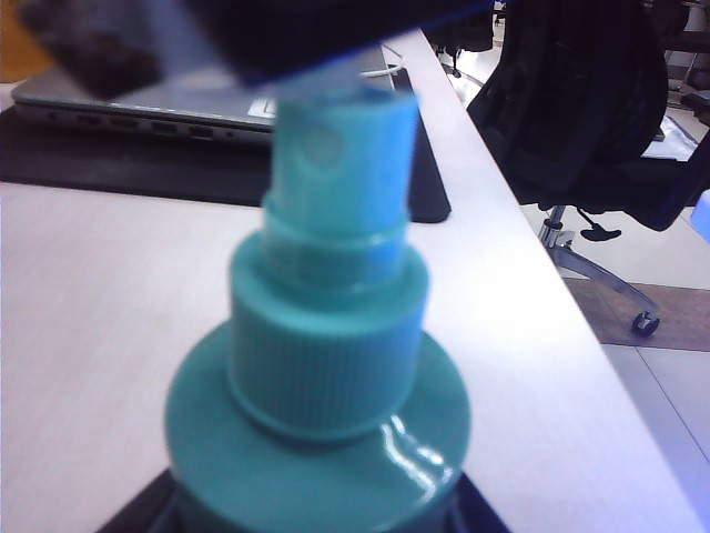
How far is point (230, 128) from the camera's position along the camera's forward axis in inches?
11.29

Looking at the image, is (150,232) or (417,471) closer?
(417,471)

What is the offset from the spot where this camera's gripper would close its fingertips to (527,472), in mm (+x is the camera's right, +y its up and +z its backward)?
(58, -23, -56)

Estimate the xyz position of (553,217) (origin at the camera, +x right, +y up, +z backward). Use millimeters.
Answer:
(526, 142, -1409)

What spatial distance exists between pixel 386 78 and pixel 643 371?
1282mm

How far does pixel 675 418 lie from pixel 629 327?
0.32m

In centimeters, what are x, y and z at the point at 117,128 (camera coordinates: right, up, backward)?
(-13.8, 7.8, -28.2)

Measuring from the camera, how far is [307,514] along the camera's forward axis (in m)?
0.07

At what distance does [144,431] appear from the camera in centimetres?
14.5

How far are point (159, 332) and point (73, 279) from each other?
0.152 ft

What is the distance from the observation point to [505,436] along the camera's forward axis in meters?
0.16

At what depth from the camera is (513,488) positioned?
146mm

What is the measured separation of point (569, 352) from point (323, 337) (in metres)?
0.15

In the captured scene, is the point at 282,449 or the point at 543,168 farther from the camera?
the point at 543,168

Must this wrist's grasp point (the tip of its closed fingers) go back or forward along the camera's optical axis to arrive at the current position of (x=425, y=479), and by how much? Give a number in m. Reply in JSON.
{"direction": "back", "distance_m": 0.019}

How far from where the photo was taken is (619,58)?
883mm

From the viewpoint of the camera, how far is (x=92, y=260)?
20.4 centimetres

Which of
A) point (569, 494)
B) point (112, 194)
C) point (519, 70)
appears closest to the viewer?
point (569, 494)

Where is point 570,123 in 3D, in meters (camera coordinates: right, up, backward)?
(0.406, 0.283, -0.996)

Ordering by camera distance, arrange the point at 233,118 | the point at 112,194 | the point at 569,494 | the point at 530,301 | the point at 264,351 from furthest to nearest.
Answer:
1. the point at 233,118
2. the point at 112,194
3. the point at 530,301
4. the point at 569,494
5. the point at 264,351

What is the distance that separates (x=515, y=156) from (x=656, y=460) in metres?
1.01

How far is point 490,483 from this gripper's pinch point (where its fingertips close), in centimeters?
7.3

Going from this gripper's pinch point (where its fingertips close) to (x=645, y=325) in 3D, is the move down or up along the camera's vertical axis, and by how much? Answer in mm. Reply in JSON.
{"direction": "down", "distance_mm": 132}

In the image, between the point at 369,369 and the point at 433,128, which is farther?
the point at 433,128

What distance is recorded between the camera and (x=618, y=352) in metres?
1.41

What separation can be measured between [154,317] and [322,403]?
0.422 ft

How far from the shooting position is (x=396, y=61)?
20.09 inches
